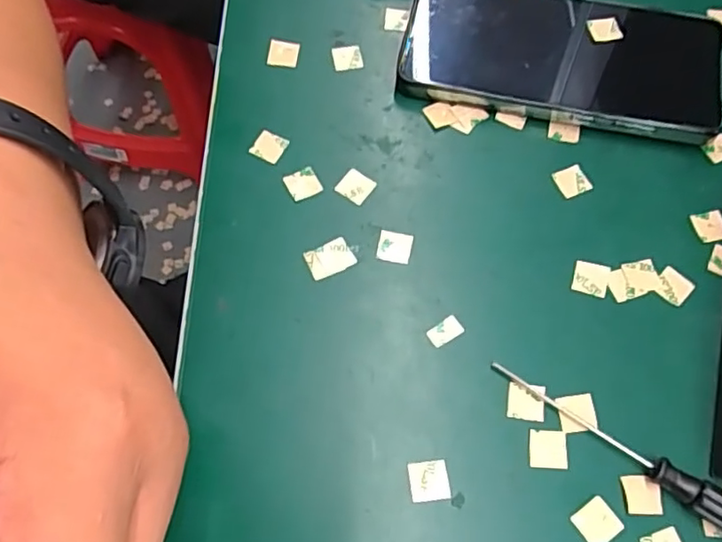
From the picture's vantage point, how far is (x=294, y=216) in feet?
0.95

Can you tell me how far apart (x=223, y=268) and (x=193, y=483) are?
0.10 meters

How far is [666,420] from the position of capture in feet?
0.82

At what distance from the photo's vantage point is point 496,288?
0.904ft

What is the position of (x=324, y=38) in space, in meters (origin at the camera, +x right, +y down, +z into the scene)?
(-0.020, -0.127, 0.341)

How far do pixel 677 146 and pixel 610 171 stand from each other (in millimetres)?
39

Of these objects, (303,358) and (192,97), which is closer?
(303,358)

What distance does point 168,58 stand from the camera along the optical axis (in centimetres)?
83.9

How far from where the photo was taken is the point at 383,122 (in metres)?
0.32

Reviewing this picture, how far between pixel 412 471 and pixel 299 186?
145 millimetres

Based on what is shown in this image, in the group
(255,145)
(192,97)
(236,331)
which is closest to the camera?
(236,331)

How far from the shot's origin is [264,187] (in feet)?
0.98

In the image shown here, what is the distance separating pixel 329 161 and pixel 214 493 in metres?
0.17

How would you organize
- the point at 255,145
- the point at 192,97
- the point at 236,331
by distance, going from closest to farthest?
the point at 236,331
the point at 255,145
the point at 192,97

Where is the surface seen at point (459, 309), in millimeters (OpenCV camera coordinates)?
(44, 18, 271)

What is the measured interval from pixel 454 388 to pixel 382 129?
0.458 ft

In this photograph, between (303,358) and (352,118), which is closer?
(303,358)

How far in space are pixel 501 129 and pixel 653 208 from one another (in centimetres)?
8.4

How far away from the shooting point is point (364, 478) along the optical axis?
0.24 meters

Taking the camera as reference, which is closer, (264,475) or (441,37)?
(264,475)

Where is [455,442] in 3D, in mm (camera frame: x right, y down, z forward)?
(39, 71, 245)

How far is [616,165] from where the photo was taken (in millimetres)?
304

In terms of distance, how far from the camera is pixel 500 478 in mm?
240
